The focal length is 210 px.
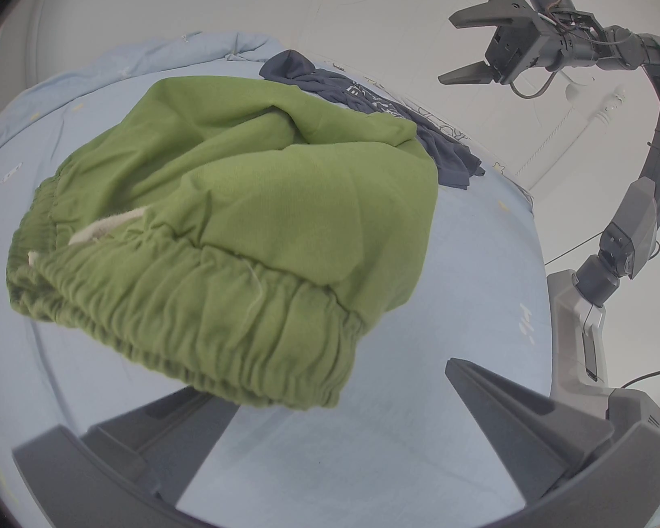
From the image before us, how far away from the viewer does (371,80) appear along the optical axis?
70.5cm

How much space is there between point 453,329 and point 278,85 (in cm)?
25.1

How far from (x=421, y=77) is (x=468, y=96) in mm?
199

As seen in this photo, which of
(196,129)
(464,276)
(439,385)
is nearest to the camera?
(439,385)

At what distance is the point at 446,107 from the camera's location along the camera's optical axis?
0.58 m

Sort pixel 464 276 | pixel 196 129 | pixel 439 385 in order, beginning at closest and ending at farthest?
pixel 439 385, pixel 196 129, pixel 464 276

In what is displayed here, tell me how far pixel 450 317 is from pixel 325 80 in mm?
621

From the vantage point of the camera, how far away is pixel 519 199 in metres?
0.48

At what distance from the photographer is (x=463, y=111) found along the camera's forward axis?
55.3cm

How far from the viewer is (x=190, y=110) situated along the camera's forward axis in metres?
0.13

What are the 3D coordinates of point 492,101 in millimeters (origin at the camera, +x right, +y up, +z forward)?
(534, 556, 466)

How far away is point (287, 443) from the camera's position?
0.08m

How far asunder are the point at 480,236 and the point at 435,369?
0.21 metres

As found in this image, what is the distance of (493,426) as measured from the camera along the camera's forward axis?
0.05 metres

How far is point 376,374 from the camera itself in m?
0.11

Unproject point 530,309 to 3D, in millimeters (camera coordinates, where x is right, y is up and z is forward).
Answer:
(252, -59, 193)

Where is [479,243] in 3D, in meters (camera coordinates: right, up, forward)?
(0.190, 0.026, 0.229)

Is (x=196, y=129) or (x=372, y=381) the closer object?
(x=372, y=381)

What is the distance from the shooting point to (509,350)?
14.5 centimetres

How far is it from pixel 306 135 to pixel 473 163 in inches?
16.44

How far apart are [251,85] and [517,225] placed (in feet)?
1.70

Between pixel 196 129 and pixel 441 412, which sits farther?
pixel 196 129

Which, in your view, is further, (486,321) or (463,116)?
(463,116)
